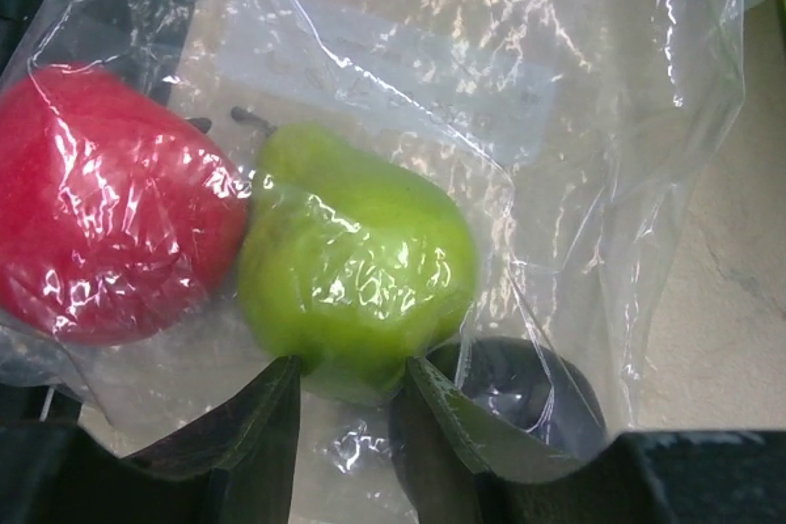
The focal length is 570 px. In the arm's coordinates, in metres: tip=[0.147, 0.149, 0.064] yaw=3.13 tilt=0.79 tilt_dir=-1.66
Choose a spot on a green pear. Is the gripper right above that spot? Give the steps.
Green pear: at (360, 253)
Spot straight below the gripper: (352, 364)
Gap right in the picture ≈ 0.002 m
Gap up in the picture ≈ 0.029 m
Picture right, in the arm's axes = (cos(yaw), sin(yaw)) = (cos(3.13), sin(3.13)) = (-1.000, 0.012)
Picture up, in the arm's axes = (-sin(yaw), cos(yaw)) = (-0.012, -1.000)
Move = gap right × picture right + gap up × picture up = 0.002 × (-1.000, 0.012) + 0.029 × (-0.012, -1.000) = (-0.002, -0.029) m
Goal = tip + move = (0.147, 0.149) + (-0.002, -0.029) = (0.145, 0.120) m
Length of the move = √((-0.002)² + (-0.029)²) = 0.029 m
Lined up (within 0.02 m)? 0.029 ≥ 0.02, so no
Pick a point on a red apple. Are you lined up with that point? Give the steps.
Red apple: at (102, 203)
Spot straight below the gripper: (352, 364)
Gap right in the picture ≈ -0.060 m
Gap up in the picture ≈ 0.041 m
Picture right, in the arm's axes = (cos(yaw), sin(yaw)) = (cos(3.13), sin(3.13)) = (-1.000, 0.012)
Picture up, in the arm's axes = (-sin(yaw), cos(yaw)) = (-0.012, -1.000)
Move = gap right × picture right + gap up × picture up = -0.060 × (-1.000, 0.012) + 0.041 × (-0.012, -1.000) = (0.060, -0.042) m
Goal = tip + move = (0.147, 0.149) + (0.060, -0.042) = (0.207, 0.107) m
Length of the move = √(0.060² + (-0.042)²) = 0.073 m
Lined up (within 0.02 m)? 0.073 ≥ 0.02, so no
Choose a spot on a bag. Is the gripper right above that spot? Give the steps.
Bag: at (480, 53)
Spot straight below the gripper: (352, 364)
Gap right in the picture ≈ 0.055 m
Gap up in the picture ≈ 0.106 m
Picture right, in the arm's axes = (cos(yaw), sin(yaw)) = (cos(3.13), sin(3.13)) = (-1.000, 0.012)
Picture up, in the arm's axes = (-sin(yaw), cos(yaw)) = (-0.012, -1.000)
Move = gap right × picture right + gap up × picture up = 0.055 × (-1.000, 0.012) + 0.106 × (-0.012, -1.000) = (-0.056, -0.105) m
Goal = tip + move = (0.147, 0.149) + (-0.056, -0.105) = (0.091, 0.044) m
Length of the move = √((-0.056)² + (-0.105)²) = 0.119 m
Lined up (within 0.02 m)? 0.119 ≥ 0.02, so no
